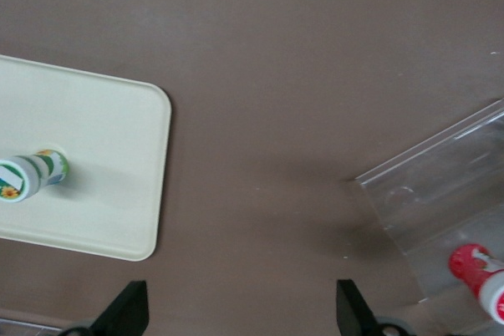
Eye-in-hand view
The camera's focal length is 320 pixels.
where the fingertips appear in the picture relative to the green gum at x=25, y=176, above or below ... Below.
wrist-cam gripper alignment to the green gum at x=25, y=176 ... 0.280 metres to the left; 0.017 metres up.
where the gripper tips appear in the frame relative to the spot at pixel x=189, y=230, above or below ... Below.
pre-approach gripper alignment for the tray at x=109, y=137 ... 0.212 metres to the left; 0.063 metres up.
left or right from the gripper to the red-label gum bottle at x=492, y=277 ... Right.
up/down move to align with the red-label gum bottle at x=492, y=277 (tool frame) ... 0.077 metres down.
